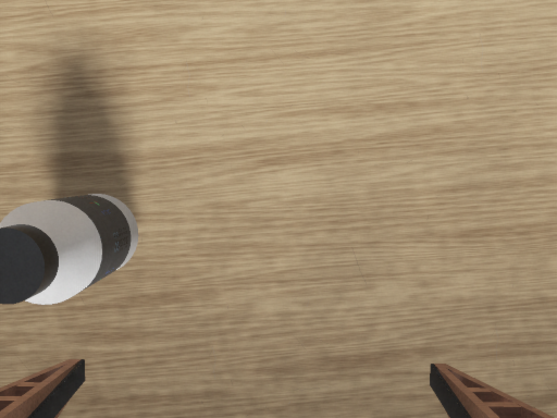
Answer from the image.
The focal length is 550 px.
Operator: Where along the depth axis is the point at [93, 11], counting from the camera?
A. 30 centimetres
B. 66 centimetres
Robot: A
Operator: Can you tell how far the bottle at [63, 247] is from the camera?
A. 11 centimetres
B. 5 centimetres
C. 23 centimetres
D. 48 centimetres
Robot: C
Operator: Estimate depth: the point at [347, 271].
A. 16 centimetres
B. 31 centimetres
Robot: B
